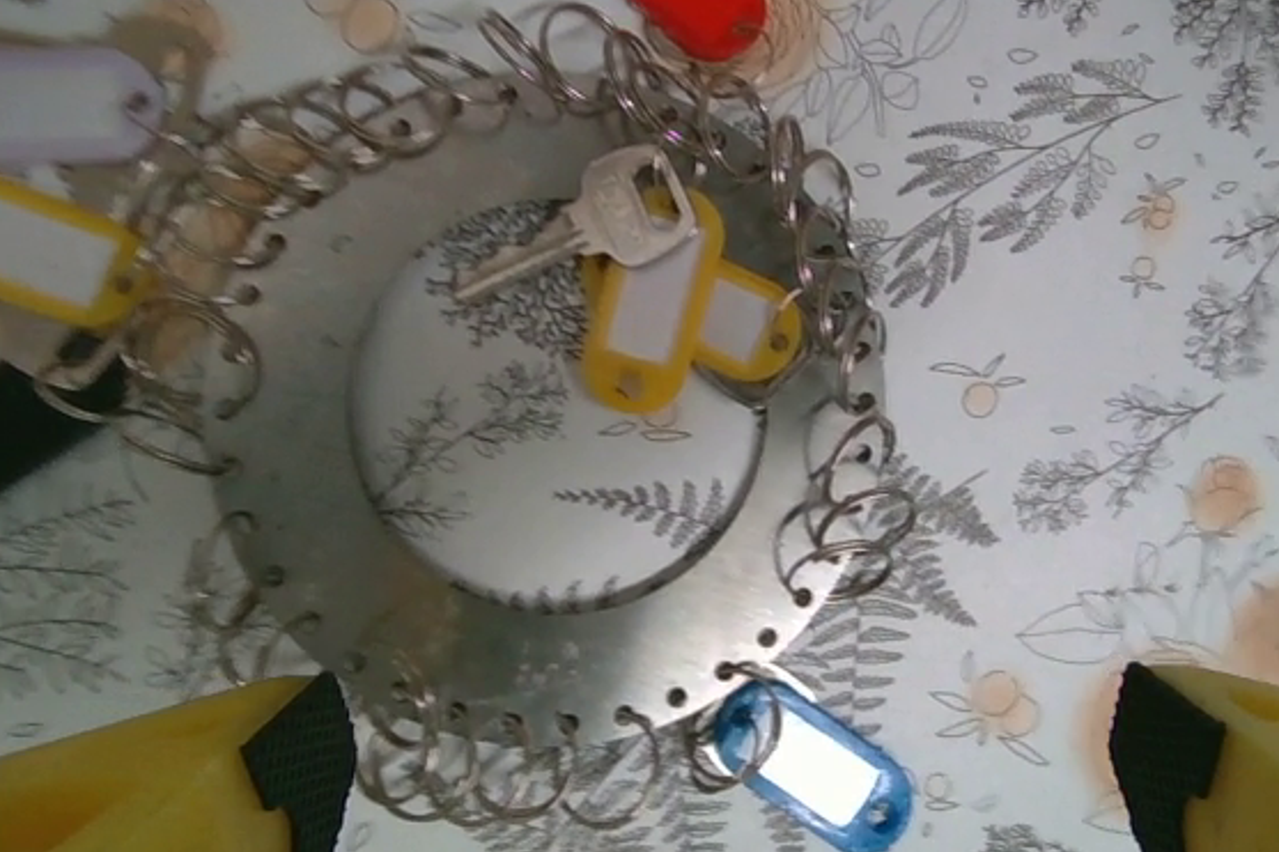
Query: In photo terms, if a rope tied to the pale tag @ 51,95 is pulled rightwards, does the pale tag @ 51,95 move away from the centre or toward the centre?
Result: toward the centre
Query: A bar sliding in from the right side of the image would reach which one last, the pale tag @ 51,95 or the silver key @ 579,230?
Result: the pale tag
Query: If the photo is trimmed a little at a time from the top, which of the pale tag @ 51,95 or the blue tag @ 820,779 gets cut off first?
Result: the pale tag
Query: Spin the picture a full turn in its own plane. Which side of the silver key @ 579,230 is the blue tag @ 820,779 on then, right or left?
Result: right
